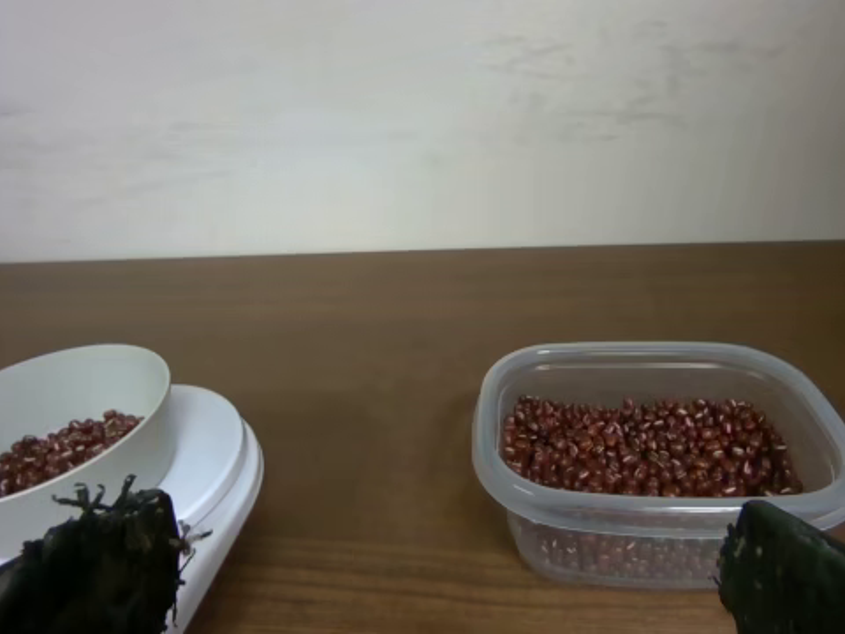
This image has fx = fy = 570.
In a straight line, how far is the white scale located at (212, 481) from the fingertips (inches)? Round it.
approx. 10 in

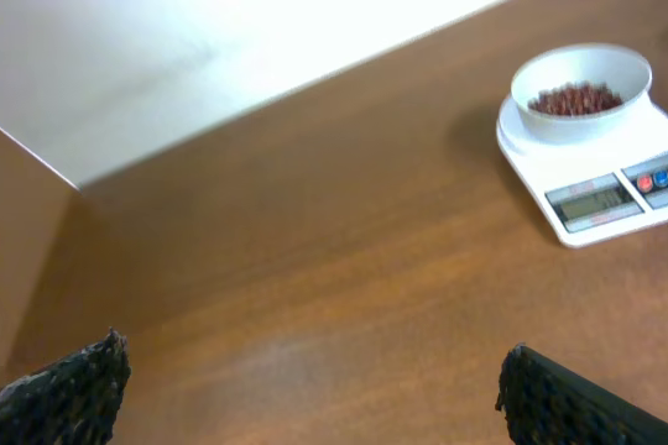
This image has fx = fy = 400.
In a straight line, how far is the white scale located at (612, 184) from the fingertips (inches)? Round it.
approx. 17 in

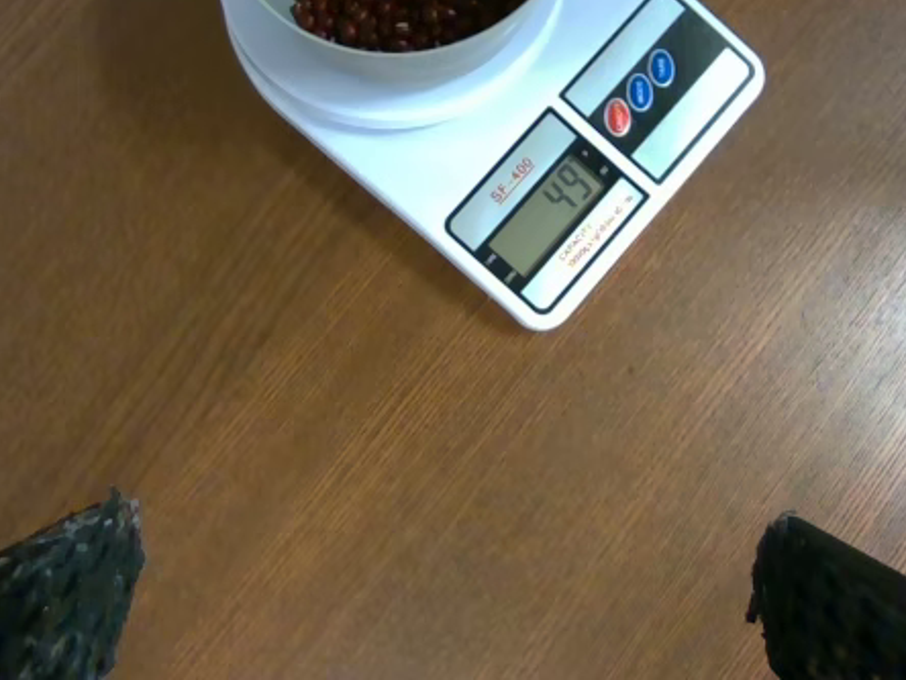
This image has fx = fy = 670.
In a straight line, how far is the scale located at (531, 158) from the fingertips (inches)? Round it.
approx. 8 in

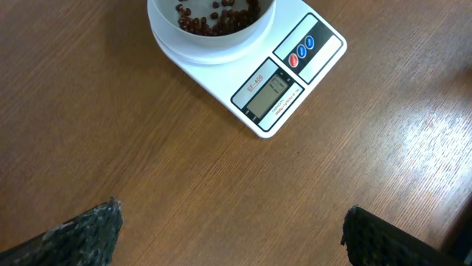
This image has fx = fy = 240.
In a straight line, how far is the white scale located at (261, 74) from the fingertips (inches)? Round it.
approx. 8 in

